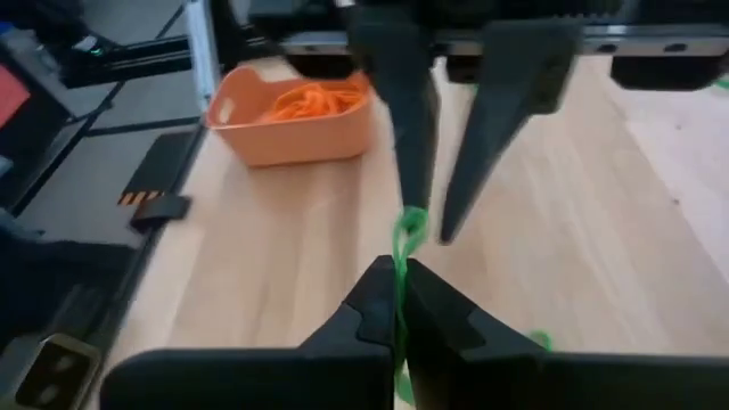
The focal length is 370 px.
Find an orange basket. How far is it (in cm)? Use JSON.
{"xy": [333, 137], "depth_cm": 32.3}
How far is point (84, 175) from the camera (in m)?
1.799
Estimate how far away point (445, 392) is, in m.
0.064
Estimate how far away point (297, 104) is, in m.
0.371
